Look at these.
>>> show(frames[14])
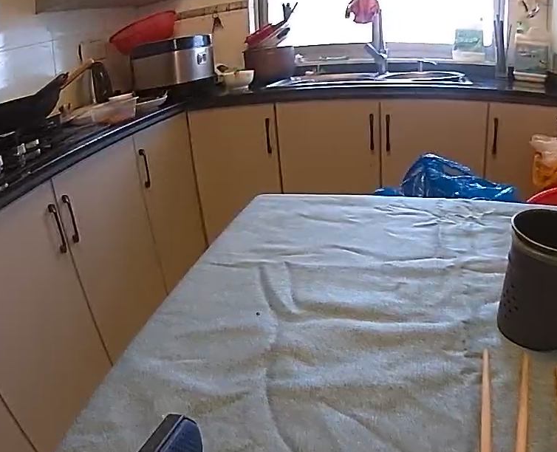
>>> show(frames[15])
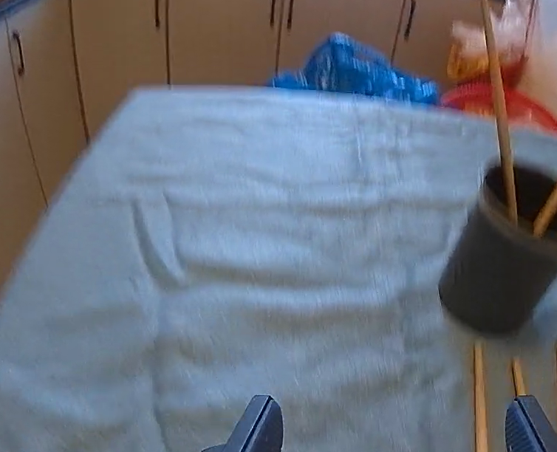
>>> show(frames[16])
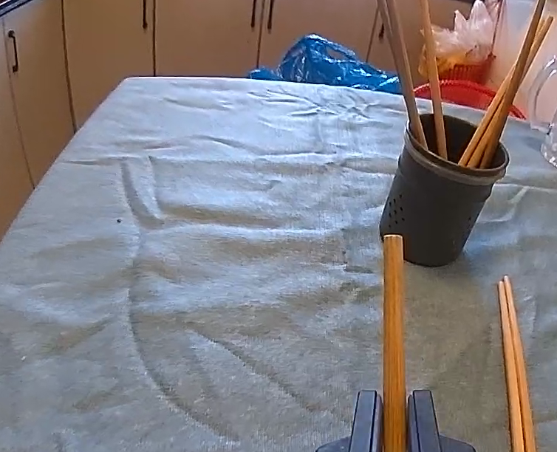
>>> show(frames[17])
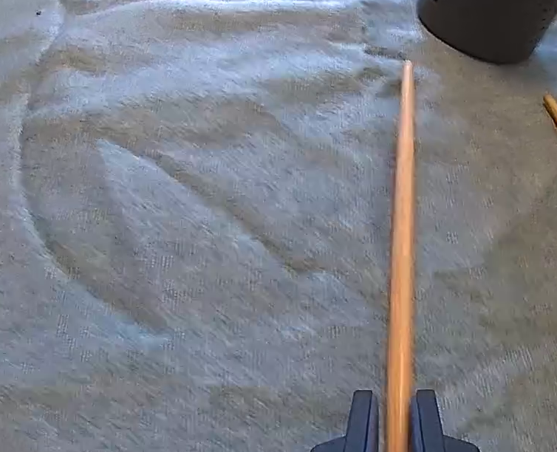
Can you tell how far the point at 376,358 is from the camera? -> 0.132 m
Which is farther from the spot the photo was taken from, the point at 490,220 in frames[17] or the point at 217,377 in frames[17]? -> The point at 490,220 in frames[17]
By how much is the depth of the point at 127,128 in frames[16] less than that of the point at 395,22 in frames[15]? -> 0.788 m
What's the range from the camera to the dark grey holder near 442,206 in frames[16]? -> 0.313 m
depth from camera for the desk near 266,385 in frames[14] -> 0.337 m
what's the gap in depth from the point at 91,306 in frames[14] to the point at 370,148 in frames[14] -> 0.364 m
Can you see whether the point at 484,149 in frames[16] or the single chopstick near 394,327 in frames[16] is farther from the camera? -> The point at 484,149 in frames[16]
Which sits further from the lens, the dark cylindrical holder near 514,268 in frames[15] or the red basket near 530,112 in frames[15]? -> The red basket
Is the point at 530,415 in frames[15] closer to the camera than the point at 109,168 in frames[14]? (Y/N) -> Y
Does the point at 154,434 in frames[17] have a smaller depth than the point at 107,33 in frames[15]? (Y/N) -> Y
